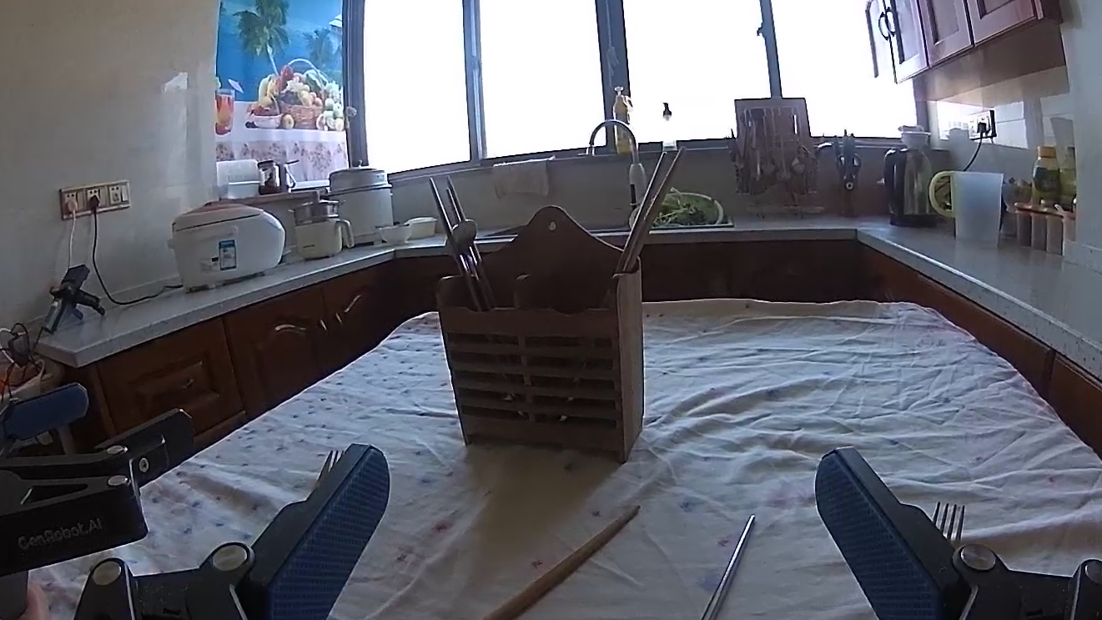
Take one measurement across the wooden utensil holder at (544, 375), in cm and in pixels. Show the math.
Real size: about 18.8 cm
Edges: (540, 211), (540, 443)
Apparent size = 443 - 211 = 232 px
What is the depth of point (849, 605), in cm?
20.1
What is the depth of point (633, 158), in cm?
179.7
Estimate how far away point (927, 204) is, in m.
1.245
